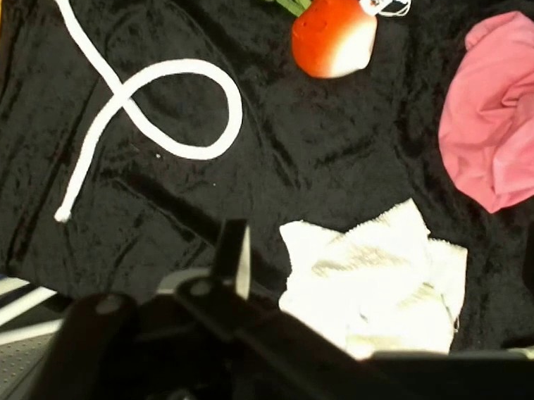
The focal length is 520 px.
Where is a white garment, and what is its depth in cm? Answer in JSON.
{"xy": [375, 286], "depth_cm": 49.7}
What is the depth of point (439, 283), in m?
0.54
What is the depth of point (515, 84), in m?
0.46
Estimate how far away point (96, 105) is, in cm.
59.6
